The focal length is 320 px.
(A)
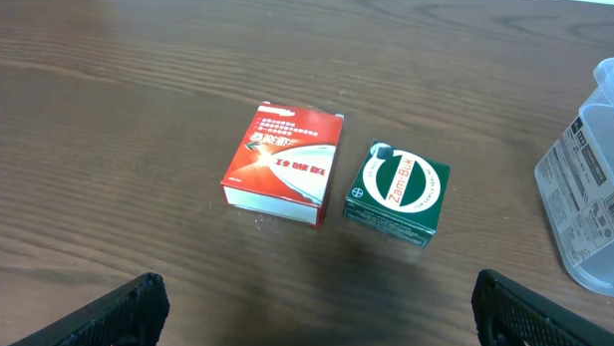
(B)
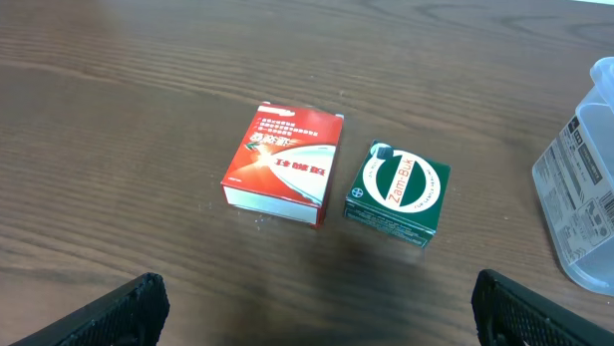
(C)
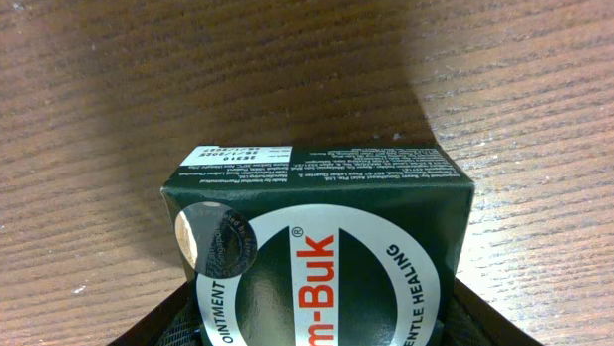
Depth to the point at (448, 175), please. Approximately 0.064 m.
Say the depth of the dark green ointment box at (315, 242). Around 0.064 m.
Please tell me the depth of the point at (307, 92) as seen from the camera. I'd say 0.078 m.
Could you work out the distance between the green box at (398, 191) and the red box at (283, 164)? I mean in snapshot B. That's roughly 0.083 m.
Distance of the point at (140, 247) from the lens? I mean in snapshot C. Roughly 0.099 m.
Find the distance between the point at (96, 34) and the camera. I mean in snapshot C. The point at (96, 34) sits about 0.074 m away.
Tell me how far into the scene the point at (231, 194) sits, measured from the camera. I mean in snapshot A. That's 0.230 m.
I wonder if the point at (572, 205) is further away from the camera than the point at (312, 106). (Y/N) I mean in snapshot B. N
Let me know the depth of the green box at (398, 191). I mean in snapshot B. Around 0.224 m.
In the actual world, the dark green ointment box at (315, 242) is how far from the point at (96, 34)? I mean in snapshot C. Just about 0.068 m.
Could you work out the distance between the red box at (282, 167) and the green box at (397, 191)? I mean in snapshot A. About 0.082 m apart.
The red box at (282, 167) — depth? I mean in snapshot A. The depth is 0.231 m.
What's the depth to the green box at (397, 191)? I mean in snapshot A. 0.225 m, roughly.
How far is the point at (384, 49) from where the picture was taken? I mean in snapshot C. The point at (384, 49) sits about 0.074 m away.
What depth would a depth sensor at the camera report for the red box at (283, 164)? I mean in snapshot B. I'd estimate 0.232 m.
